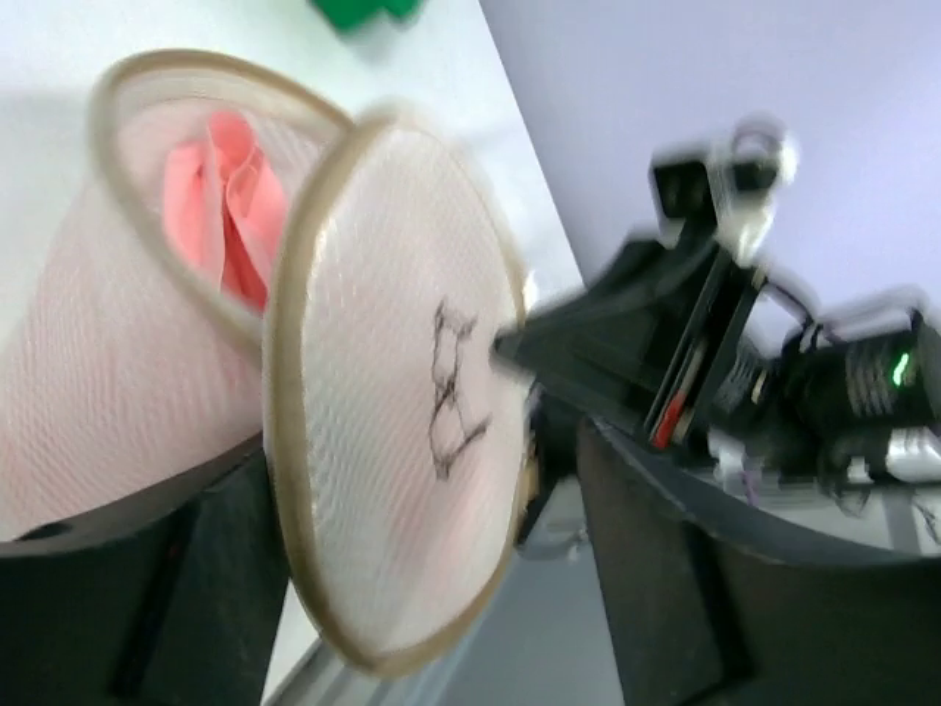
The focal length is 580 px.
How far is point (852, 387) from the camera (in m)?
0.267
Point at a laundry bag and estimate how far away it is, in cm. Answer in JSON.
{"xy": [341, 309], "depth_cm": 12.7}
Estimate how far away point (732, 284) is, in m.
0.255
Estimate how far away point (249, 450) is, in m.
0.114
